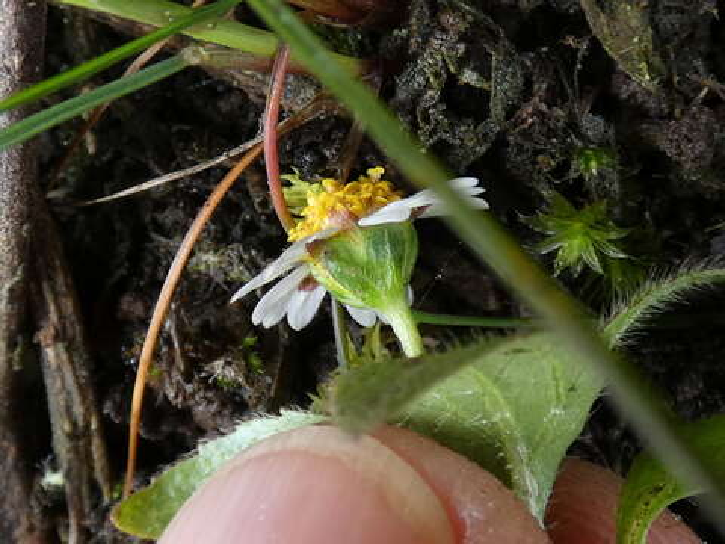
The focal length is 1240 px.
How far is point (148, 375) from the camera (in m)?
0.062
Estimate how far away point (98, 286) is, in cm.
6.5
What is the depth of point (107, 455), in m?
0.064
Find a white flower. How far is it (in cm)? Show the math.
Pixel: (302, 280)
Edge pixels: (254, 313), (478, 180)
Size in the image = √((478 - 254)² + (313 - 180)²) = 261 px
True size ≈ 1.2 cm
Distance from the camera = focal length · true size / size in the image = 1240 · 1.2 / 261 = 5.7 cm
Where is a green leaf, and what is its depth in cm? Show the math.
Pixel: (482, 405)
Edge pixels: (334, 387), (585, 417)
Size in the image = √((585 - 334)² + (417 - 387)²) = 253 px
True size ≈ 1.0 cm
Distance from the camera = focal length · true size / size in the image = 1240 · 1.0 / 253 = 4.9 cm
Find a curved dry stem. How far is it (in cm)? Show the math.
Pixel: (166, 301)
Edge pixels: (124, 494), (257, 144)
Size in the image = √((257 - 124)² + (494 - 144)²) = 374 px
True size ≈ 1.8 cm
Distance from the camera = focal length · true size / size in the image = 1240 · 1.8 / 374 = 6.0 cm
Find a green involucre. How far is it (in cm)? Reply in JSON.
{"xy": [369, 265], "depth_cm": 5.3}
